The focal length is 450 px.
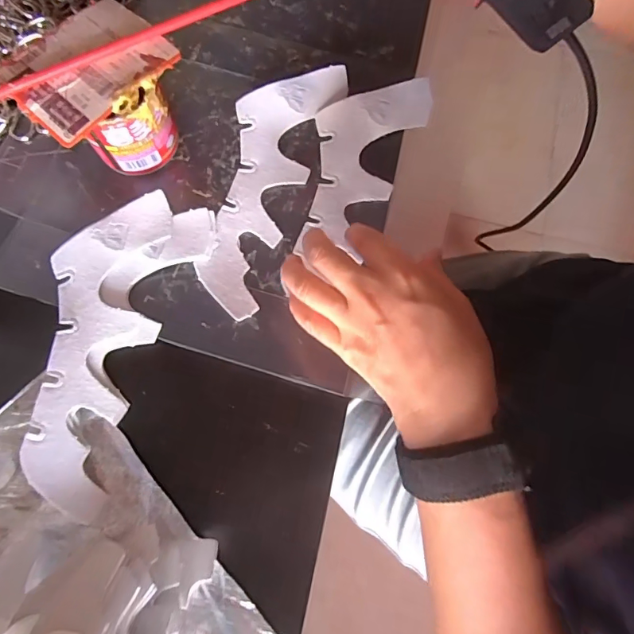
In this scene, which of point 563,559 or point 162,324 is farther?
point 162,324

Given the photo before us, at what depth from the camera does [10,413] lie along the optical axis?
0.297 metres

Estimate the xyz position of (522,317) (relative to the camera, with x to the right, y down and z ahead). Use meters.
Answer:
(0.155, -0.002, 0.353)

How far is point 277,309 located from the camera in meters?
0.322

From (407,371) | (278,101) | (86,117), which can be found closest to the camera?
(407,371)

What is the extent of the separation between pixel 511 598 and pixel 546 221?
50.98 inches

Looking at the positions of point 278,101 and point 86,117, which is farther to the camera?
point 278,101

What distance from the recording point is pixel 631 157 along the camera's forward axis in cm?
178.6

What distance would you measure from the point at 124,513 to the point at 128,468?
0.086 ft

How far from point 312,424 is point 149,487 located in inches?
4.43

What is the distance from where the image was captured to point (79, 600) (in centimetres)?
26.6

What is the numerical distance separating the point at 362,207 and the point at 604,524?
240 millimetres

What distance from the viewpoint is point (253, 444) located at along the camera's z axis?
1.014 feet

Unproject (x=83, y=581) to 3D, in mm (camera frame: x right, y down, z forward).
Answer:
(-137, 152, 273)

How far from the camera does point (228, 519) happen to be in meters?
0.297

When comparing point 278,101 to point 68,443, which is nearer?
point 68,443

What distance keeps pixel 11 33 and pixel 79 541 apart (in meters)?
0.377

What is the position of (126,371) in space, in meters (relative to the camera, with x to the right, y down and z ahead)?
(-0.132, 0.036, 0.307)

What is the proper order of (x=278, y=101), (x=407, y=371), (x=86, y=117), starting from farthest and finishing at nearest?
(x=278, y=101), (x=86, y=117), (x=407, y=371)

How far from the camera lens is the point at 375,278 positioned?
244 millimetres

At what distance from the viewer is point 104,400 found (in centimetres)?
29.7

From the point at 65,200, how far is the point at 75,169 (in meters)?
0.027

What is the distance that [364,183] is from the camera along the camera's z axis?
0.342m
